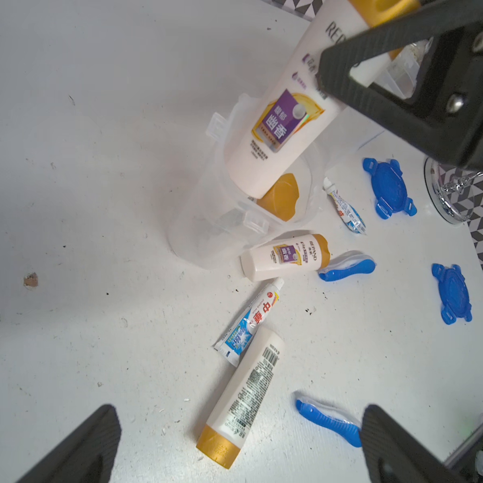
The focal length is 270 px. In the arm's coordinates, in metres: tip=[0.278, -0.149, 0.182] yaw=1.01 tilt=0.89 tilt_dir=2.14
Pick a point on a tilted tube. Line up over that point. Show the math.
Tilted tube: pixel (281, 124)
Where the gripper would land: (140, 377)
Error right in the image ≈ 0.035 m
Error up in the image ≈ 0.132 m
Image right, in the arm's axes = (cos(yaw), sin(yaw)) = (cos(1.01), sin(1.01)) = (0.532, 0.847)
Image up, in the arm's axes = (-sin(yaw), cos(yaw)) = (-0.847, 0.532)
Move = error right * image right + error up * image up = 0.035 * (0.532, 0.847) + 0.132 * (-0.847, 0.532) = (-0.093, 0.100) m
New position = tip + move = (0.278, -0.149) + (-0.093, 0.100) = (0.185, -0.049) m
Distance to move = sqrt((-0.093)^2 + 0.100^2) = 0.137 m
Lined up already (within 0.02 m)? 0.137 >= 0.02, so no
